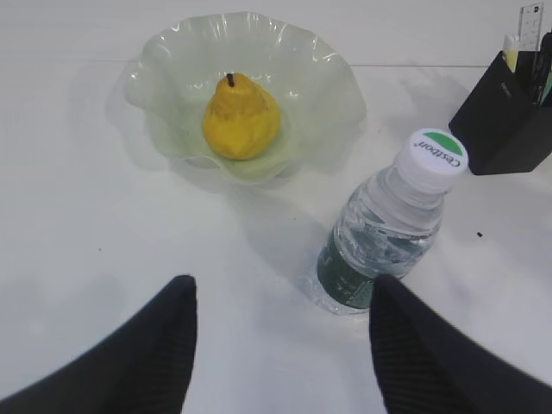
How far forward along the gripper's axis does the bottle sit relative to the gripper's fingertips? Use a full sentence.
The axial distance from the jaws to the bottle is 4.8in.
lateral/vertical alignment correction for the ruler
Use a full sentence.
In its own frame, the gripper should go toward the ruler by 8.8in right and 3.3in up.
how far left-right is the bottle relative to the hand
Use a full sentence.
To line the gripper up with the bottle, it needs to move 2.4in right.
